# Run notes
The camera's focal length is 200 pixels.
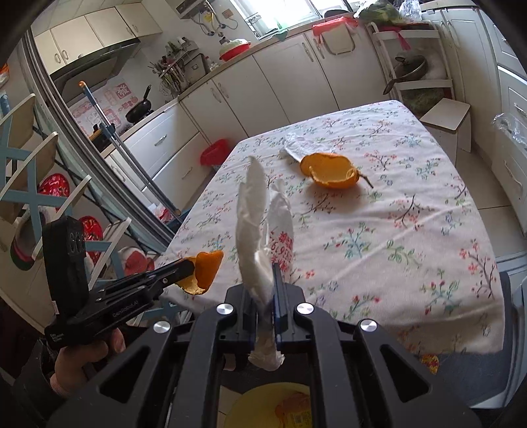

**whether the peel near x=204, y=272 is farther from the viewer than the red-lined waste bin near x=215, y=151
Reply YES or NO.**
NO

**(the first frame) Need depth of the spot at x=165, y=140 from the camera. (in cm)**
129.2cm

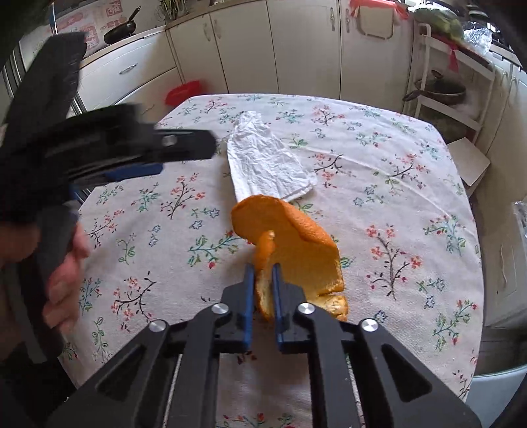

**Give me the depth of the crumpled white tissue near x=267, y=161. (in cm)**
19.4cm

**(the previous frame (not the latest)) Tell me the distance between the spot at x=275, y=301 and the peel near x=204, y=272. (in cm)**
12.4cm

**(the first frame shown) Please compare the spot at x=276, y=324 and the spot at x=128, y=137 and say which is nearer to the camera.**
The spot at x=276, y=324

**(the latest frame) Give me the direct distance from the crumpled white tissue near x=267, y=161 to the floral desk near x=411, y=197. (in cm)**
14.8cm

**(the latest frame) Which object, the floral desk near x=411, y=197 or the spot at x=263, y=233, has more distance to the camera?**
The floral desk near x=411, y=197

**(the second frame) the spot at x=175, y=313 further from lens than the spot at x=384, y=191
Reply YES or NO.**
NO

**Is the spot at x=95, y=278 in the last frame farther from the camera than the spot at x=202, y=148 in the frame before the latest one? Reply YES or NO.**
NO

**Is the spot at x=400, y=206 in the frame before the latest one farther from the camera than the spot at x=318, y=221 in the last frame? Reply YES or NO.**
YES

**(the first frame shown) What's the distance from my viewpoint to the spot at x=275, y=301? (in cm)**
8.7cm

